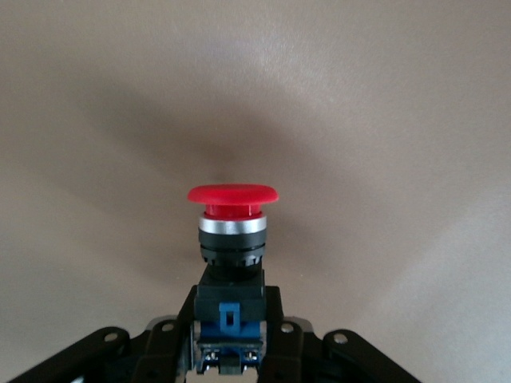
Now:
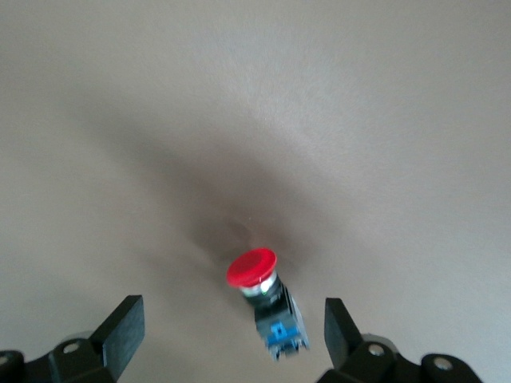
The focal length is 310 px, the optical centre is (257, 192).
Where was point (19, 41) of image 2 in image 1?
[36, 113]
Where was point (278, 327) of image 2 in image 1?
moved
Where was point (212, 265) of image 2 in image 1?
hidden
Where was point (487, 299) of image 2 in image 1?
out of view
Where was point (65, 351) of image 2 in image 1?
on the gripper
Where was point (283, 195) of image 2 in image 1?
[337, 250]
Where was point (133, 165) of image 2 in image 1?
[175, 233]
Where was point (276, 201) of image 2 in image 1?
[330, 256]
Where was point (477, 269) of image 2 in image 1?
out of view
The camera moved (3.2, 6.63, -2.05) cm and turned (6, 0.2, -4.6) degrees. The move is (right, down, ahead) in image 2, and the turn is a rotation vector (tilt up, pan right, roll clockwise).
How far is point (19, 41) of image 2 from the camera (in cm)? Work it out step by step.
In image 1: (36, 113)
Lens distortion: small
Corrected for the turn = (36, 113) rotated by (-6, -0.2, 4.6) degrees = (45, 130)
Disparity in y = 130 − 41 = 89 px
Pixels from centre = 130 − 192 = -62 px
Depth = (focal length × move down − pixels from centre × move ahead) ÷ disparity = (310 × 6.63 − (-62) × (-2.05)) ÷ 89 = (2055.3 − 127.1) ÷ 89 = 1928.2 ÷ 89 = 21.7 cm
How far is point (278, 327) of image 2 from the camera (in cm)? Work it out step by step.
In image 1: it moved, so can't triangulate
Depth ≈ 22.0 cm
